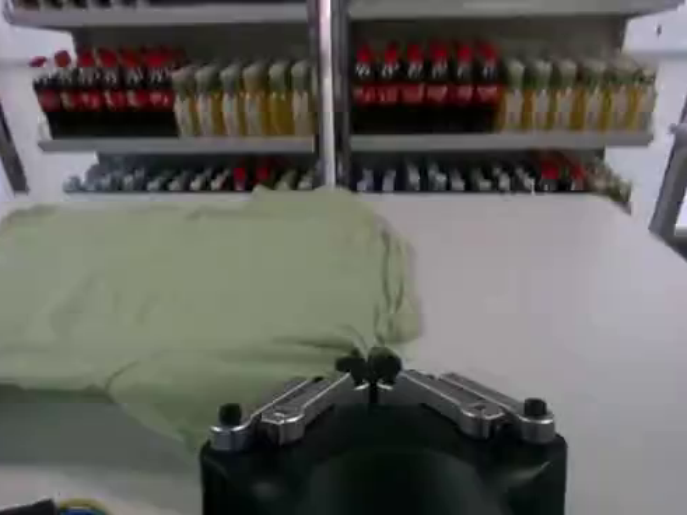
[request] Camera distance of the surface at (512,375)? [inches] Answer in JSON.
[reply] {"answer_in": 14.1}
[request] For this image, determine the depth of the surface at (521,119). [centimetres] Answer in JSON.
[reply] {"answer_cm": 134.7}
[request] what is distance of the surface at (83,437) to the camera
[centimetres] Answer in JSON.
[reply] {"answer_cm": 31.5}
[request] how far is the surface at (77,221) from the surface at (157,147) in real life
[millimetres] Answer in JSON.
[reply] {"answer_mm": 854}
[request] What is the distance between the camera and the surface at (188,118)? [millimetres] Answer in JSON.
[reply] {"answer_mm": 1427}
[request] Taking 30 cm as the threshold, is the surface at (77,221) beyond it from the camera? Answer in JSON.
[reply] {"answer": true}
